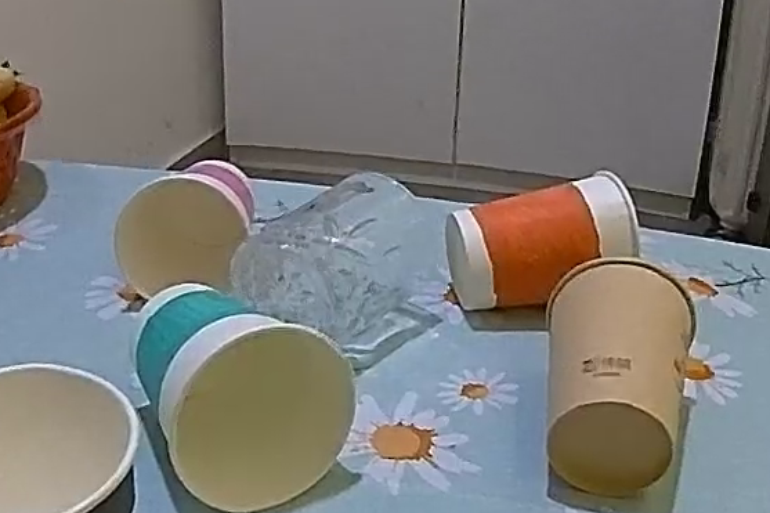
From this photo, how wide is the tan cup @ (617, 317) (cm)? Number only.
5.5
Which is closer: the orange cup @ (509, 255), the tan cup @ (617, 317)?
tan cup
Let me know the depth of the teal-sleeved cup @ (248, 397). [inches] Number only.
12.0
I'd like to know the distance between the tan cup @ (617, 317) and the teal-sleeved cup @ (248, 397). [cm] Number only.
15.4
